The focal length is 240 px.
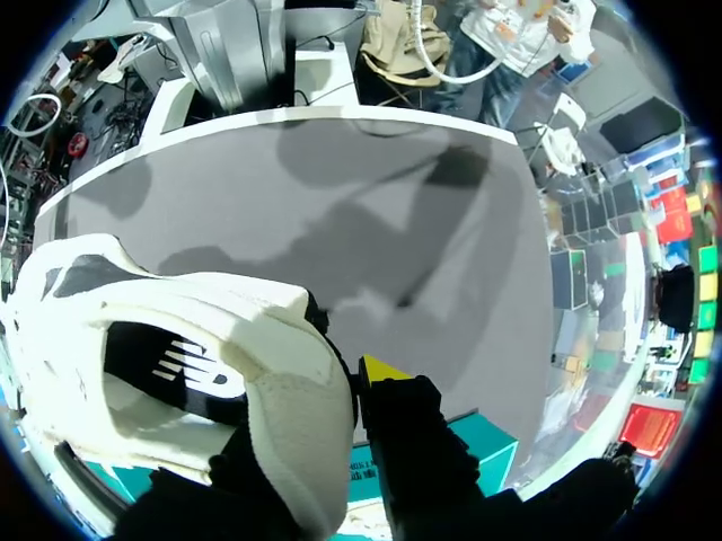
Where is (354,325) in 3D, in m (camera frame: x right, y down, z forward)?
(0.003, 0.087, 0.370)

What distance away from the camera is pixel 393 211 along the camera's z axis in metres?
0.40

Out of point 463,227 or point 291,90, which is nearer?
point 463,227

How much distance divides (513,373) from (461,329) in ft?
0.68

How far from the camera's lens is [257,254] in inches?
13.98

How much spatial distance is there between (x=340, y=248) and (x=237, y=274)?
170 millimetres

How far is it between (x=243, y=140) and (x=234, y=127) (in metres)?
0.04

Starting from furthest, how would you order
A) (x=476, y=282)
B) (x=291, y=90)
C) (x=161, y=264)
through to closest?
1. (x=291, y=90)
2. (x=476, y=282)
3. (x=161, y=264)

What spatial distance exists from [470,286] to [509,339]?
165 mm

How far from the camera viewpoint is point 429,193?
411 mm

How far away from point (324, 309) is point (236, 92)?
69.1 centimetres

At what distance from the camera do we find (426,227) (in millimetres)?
404

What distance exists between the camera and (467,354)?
399 mm

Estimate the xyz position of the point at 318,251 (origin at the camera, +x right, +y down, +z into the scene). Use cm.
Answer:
(-5.4, -2.8, 37.1)

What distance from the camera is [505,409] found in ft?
1.34

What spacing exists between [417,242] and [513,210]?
27.8cm

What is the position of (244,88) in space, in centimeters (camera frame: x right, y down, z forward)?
(-33.3, -55.5, 51.6)

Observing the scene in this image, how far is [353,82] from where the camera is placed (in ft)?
2.14

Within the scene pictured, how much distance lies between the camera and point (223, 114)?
1.915ft

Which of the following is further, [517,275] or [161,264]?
[517,275]

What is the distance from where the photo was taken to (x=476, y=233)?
42.1 cm

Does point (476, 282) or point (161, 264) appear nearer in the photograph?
point (161, 264)

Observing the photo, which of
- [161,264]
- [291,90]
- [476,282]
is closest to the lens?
[161,264]
